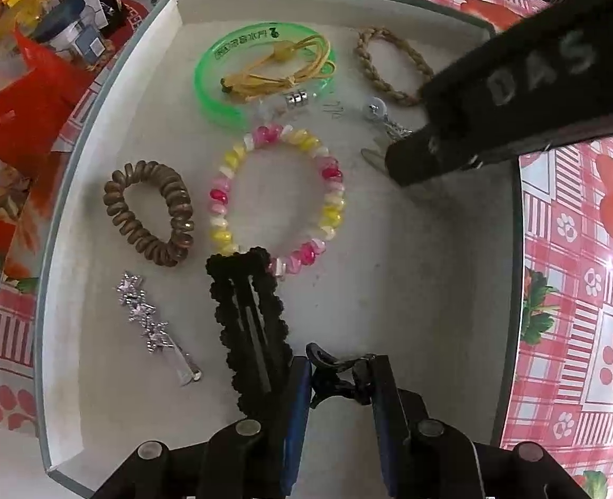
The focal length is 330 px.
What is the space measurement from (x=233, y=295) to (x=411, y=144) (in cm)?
9.3

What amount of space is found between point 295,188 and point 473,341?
0.111m

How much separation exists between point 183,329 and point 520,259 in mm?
152

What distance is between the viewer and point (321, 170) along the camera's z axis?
15.0cm

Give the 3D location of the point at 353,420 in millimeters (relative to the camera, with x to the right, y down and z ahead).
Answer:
(20, 77, 132)

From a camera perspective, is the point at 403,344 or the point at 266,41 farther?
the point at 266,41

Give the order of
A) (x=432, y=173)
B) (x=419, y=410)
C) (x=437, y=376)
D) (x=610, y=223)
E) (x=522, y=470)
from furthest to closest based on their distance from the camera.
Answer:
(x=610, y=223), (x=437, y=376), (x=432, y=173), (x=419, y=410), (x=522, y=470)

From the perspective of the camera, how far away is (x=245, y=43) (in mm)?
167

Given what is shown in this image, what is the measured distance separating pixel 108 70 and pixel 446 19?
22.4 centimetres

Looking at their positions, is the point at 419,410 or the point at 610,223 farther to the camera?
the point at 610,223

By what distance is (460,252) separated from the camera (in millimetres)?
147

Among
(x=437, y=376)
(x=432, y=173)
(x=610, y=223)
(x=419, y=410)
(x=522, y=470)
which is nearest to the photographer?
(x=522, y=470)

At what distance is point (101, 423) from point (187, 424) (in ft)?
0.180

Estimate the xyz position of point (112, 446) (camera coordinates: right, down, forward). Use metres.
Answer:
(-0.108, 0.100, 0.128)

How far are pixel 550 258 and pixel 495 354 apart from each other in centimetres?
8.2

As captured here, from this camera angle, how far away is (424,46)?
17.3 cm

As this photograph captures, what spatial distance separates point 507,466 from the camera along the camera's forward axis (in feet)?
0.185

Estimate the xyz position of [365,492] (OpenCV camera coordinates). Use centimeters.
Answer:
(2.6, 11.7, 12.4)

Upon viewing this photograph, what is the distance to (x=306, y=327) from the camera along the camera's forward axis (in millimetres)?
139

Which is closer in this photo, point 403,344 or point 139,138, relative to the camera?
point 403,344

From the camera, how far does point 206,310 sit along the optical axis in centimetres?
14.0

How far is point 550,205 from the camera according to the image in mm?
157

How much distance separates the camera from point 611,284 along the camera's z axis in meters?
0.148
